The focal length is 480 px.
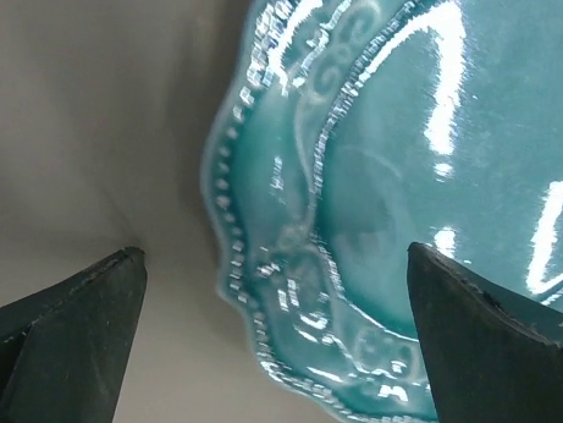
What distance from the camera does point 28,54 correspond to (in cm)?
11.8

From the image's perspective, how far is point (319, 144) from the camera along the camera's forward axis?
13.3 centimetres

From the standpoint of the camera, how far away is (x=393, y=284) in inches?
6.63

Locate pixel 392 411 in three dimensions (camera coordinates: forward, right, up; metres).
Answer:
(0.177, 0.041, -0.073)

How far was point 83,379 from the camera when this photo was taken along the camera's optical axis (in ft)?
0.344

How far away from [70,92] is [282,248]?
0.237 ft

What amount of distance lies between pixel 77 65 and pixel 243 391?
13.3 centimetres

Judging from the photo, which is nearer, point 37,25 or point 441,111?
point 37,25

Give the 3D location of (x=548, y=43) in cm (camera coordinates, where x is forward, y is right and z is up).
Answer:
(14.6, 8.2, 5.2)

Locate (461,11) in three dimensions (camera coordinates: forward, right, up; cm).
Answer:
(13.2, 5.0, 5.6)

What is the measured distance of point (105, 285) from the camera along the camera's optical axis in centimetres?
11.7

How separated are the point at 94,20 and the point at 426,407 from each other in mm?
171

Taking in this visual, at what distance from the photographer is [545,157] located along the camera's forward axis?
0.165m

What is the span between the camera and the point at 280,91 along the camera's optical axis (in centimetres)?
11.7

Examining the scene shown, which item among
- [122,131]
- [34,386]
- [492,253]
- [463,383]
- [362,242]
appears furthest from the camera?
[492,253]

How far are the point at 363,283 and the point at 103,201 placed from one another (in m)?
0.087

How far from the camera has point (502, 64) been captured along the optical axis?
0.475 feet

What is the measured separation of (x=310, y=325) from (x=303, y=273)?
0.061ft

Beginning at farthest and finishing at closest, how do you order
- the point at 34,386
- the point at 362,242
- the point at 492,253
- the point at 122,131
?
the point at 492,253, the point at 362,242, the point at 122,131, the point at 34,386

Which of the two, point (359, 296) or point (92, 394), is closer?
point (92, 394)

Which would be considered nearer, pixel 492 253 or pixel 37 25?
pixel 37 25

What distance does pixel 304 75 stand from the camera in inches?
4.67

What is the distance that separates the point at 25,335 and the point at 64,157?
64mm
